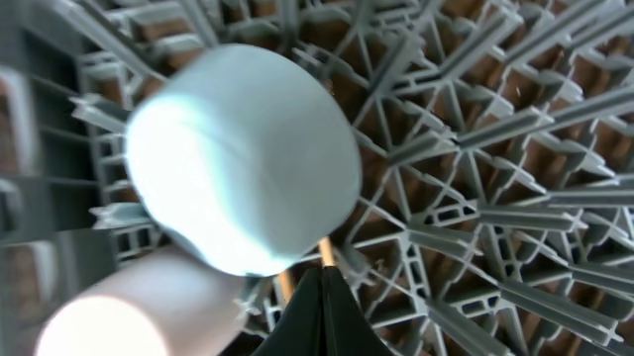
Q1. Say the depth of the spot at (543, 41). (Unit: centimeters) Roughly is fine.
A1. Roughly 21 centimeters.

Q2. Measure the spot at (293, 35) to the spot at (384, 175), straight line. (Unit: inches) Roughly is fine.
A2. My estimate is 5 inches.

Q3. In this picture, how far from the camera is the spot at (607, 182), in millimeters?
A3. It's about 228 millimeters away.

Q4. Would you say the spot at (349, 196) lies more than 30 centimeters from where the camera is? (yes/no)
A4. no

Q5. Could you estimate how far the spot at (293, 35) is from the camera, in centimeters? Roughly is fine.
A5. Maybe 22 centimeters.

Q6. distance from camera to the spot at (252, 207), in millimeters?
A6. It's 134 millimeters away.

